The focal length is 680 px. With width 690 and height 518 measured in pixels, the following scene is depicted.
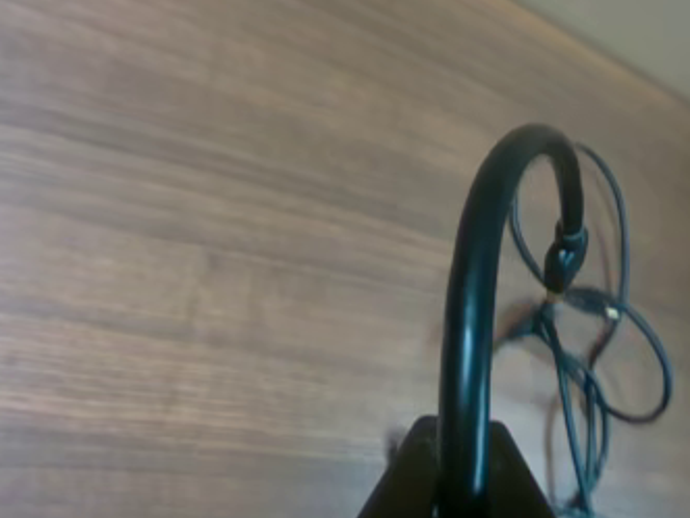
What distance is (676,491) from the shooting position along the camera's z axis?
0.53 metres

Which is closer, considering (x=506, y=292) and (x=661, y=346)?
(x=506, y=292)

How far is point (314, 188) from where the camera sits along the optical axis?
43.7 cm

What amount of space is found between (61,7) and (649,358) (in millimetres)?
495

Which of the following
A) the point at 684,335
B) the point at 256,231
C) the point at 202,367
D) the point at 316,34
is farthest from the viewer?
the point at 684,335

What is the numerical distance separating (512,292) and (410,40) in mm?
203

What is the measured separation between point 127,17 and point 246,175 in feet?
0.36

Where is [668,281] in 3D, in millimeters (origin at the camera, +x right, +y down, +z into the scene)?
(294, 22, 578)

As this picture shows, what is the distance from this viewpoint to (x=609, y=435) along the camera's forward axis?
0.51 metres

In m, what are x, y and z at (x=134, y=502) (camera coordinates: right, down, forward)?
(-0.101, 0.119, 0.362)

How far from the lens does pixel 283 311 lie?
16.28 inches

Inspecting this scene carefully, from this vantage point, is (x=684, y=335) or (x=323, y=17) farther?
(x=684, y=335)

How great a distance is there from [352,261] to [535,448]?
0.629 ft

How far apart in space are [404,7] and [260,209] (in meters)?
0.20

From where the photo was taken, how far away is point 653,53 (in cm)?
58.9

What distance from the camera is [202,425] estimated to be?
38.2 cm

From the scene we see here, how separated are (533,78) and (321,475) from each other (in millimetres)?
355

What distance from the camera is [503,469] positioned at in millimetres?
76

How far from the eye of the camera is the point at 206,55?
42.2 cm

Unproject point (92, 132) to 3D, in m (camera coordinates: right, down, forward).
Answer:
(-0.133, -0.069, 0.385)

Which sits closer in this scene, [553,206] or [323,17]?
[323,17]

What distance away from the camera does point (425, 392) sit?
1.462ft

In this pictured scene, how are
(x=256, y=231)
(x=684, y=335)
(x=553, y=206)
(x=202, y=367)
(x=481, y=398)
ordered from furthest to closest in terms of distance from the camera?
(x=684, y=335) > (x=553, y=206) > (x=256, y=231) > (x=202, y=367) > (x=481, y=398)
